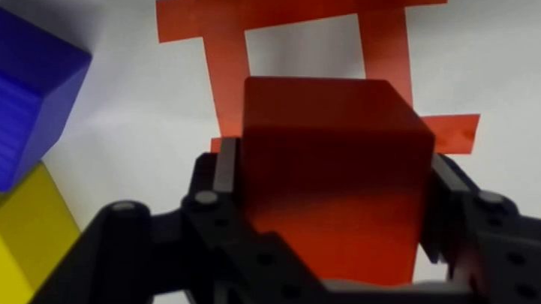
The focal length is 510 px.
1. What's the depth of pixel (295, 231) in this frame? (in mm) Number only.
148
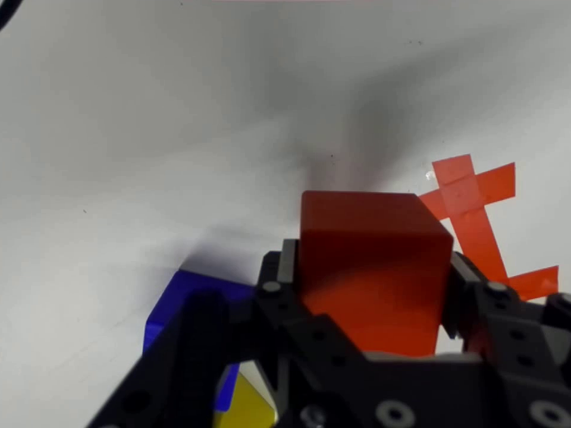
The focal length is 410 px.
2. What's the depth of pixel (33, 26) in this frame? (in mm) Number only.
196
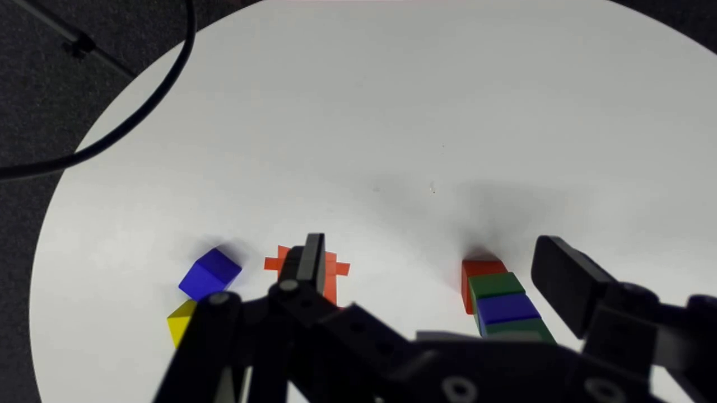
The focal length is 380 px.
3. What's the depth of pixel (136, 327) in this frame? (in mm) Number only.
591
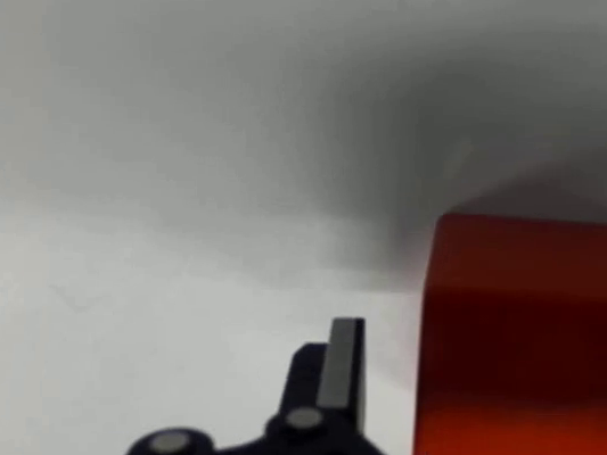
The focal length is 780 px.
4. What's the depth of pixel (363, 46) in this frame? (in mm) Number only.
171
